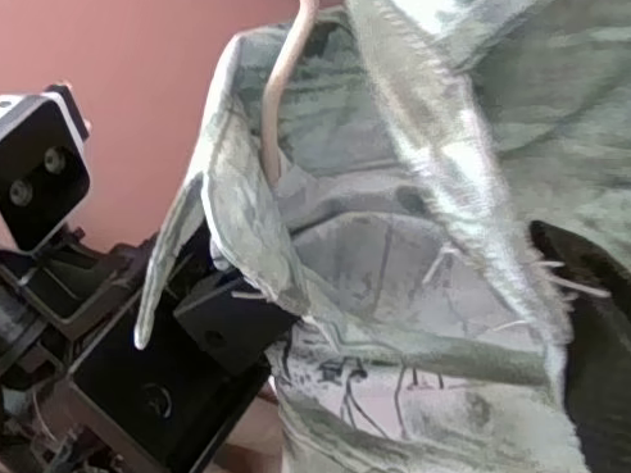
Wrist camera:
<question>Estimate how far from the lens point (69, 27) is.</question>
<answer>about 146.0 cm</answer>
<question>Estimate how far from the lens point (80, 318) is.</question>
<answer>about 28.7 cm</answer>
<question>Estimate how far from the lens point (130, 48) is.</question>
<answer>about 150.4 cm</answer>
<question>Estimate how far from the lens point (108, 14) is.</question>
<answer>about 147.7 cm</answer>
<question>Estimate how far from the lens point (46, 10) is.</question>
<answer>about 143.9 cm</answer>
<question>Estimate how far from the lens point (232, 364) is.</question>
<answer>about 26.3 cm</answer>
